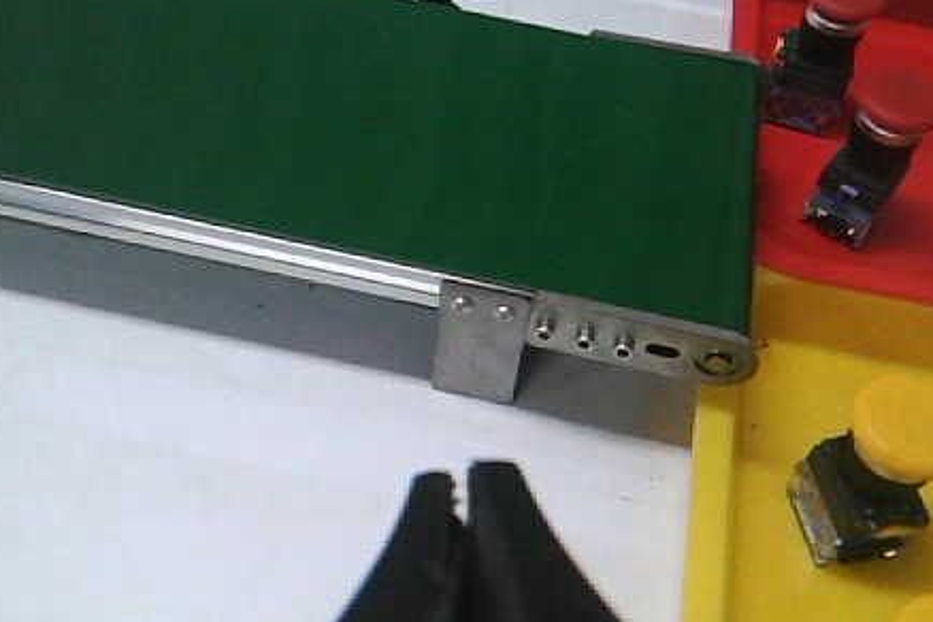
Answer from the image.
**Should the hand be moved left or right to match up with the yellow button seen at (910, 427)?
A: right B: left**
A

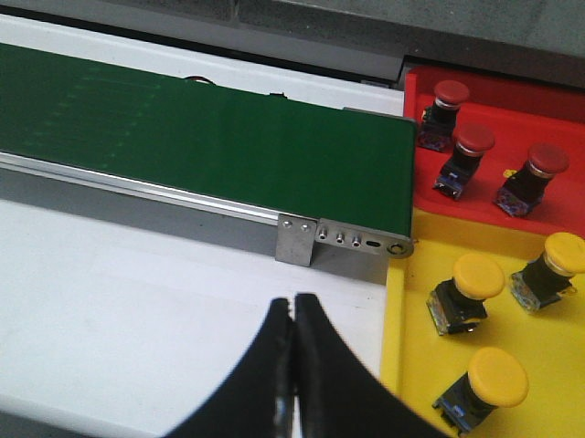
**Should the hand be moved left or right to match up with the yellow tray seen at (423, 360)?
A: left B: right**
B

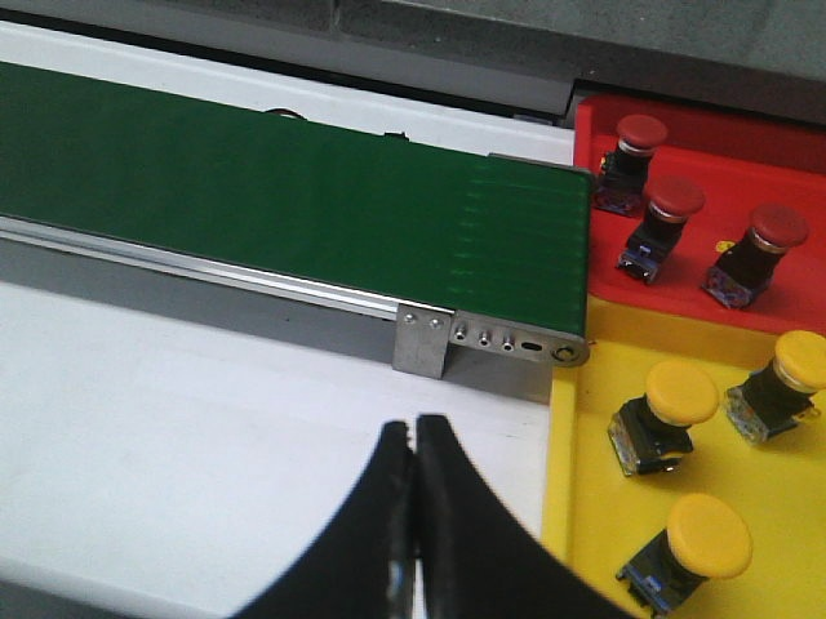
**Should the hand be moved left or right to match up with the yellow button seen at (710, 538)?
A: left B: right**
B

